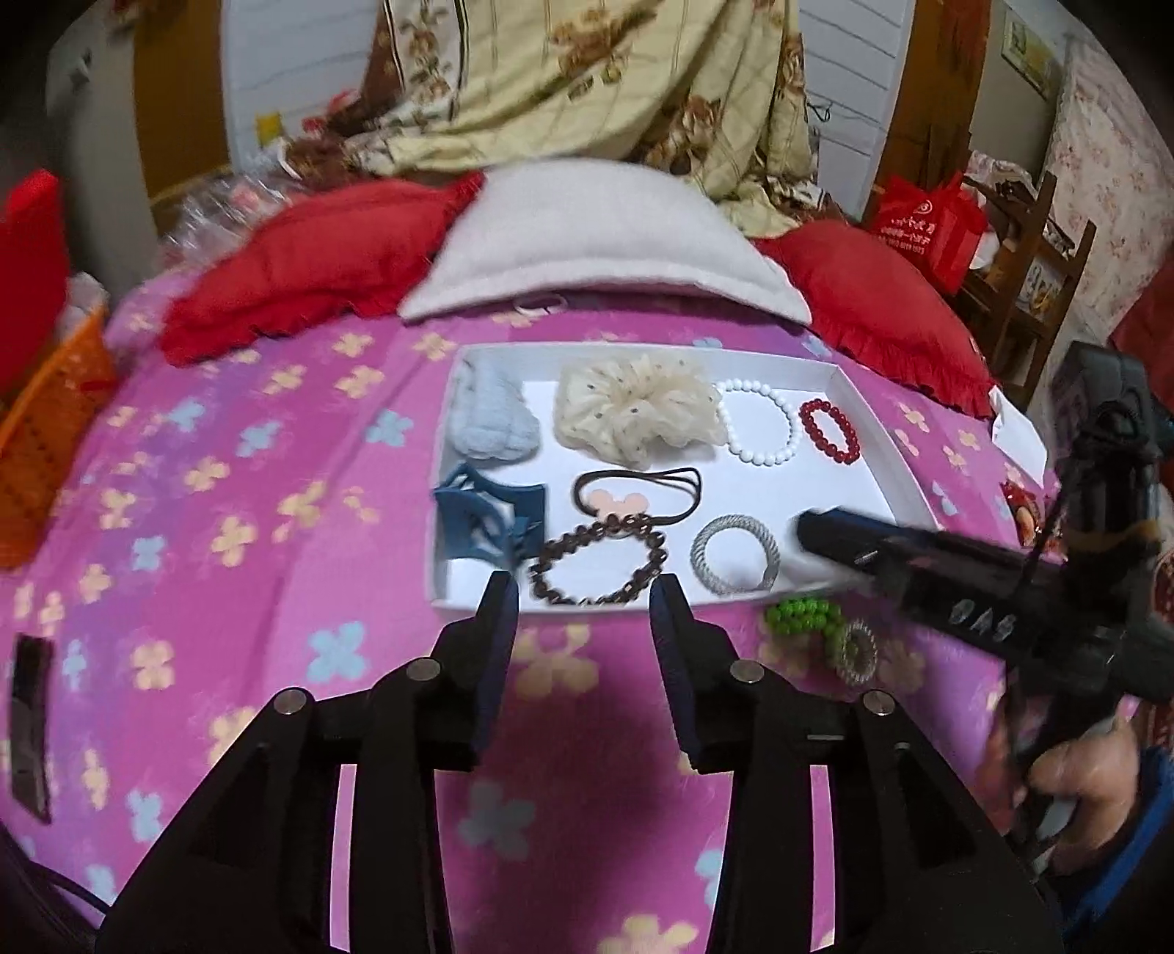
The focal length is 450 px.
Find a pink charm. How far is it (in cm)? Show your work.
Position in the image: (601, 501)
Edges: (589, 506), (646, 498)
Size in the image = sqrt((646 - 589)**2 + (506 - 498)**2) = 58 px
True size ~ 3.6 cm
Distance from the camera = focal length * true size / size in the image = 450 * 3.6 / 58 = 27.9 cm
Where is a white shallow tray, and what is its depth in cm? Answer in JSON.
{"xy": [878, 485], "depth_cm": 31.3}
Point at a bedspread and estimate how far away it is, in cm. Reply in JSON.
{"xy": [234, 548], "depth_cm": 23.0}
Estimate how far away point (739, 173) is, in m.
0.792
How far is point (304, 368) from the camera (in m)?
0.347
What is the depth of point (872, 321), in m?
0.432
